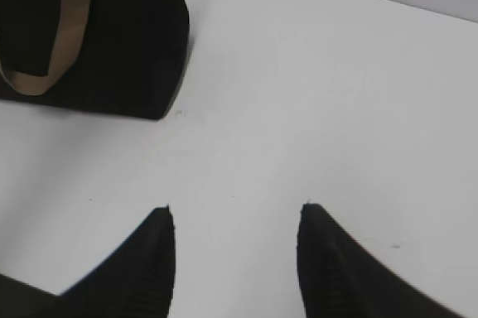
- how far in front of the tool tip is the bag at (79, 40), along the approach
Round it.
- 0.34 m
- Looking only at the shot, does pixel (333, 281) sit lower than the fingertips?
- yes
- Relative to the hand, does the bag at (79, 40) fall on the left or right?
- left
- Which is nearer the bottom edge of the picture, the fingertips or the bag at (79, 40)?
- the fingertips
